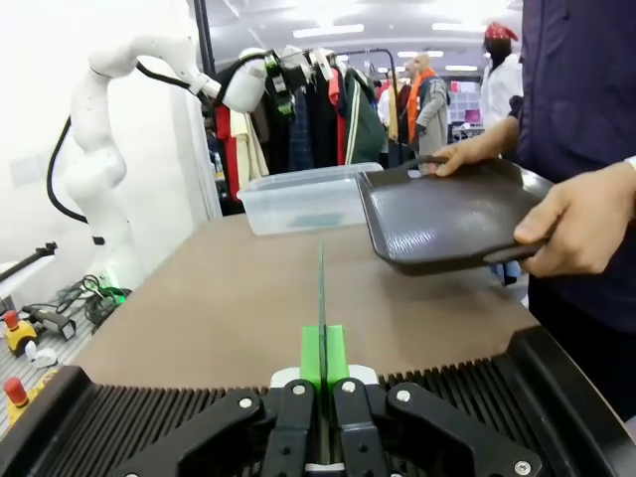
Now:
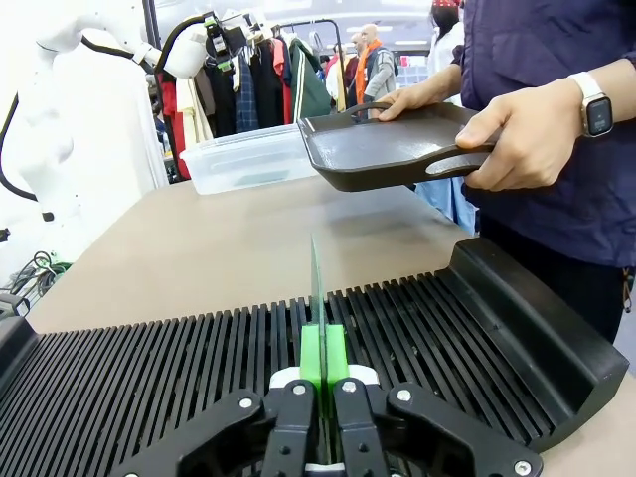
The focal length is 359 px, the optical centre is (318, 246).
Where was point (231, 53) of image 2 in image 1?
[291, 93]
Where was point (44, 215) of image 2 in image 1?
[94, 238]
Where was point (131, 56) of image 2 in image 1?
[188, 86]
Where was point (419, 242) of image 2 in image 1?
[475, 314]
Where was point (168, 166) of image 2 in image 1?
[219, 186]
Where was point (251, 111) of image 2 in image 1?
[305, 140]
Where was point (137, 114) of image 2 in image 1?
[190, 136]
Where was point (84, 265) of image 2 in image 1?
[137, 303]
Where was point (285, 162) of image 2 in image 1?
[340, 203]
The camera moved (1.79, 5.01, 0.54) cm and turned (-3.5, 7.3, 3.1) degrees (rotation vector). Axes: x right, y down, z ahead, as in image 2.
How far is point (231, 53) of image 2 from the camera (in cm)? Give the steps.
Same point in image 1: (291, 93)
Lens distortion: too large to triangulate
Depth by eye ≈ 68.9 cm
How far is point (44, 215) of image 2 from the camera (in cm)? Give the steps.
Same point in image 1: (94, 238)
Lens distortion: too large to triangulate
Depth by eye ≈ 75.5 cm
